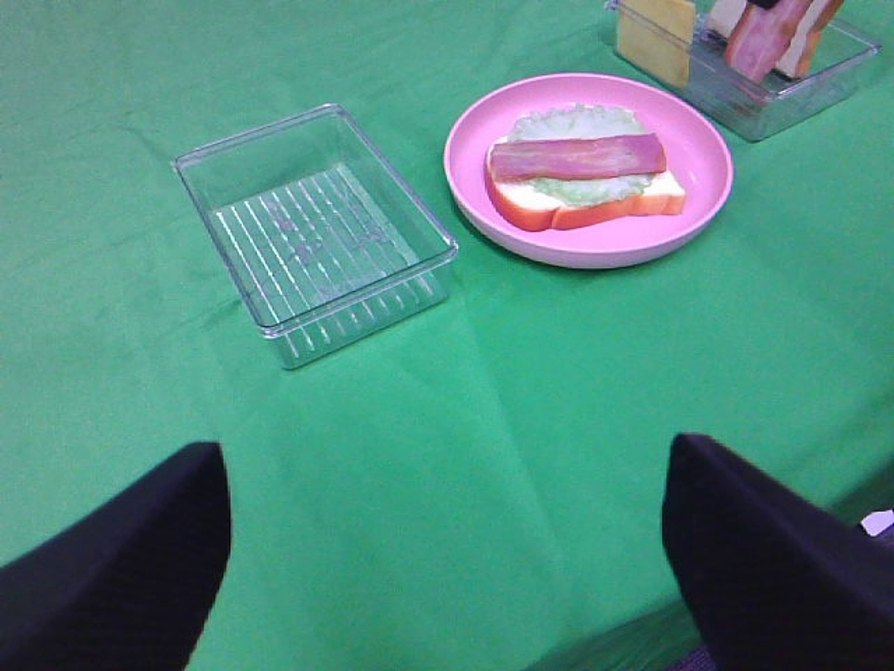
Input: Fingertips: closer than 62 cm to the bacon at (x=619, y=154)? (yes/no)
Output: yes
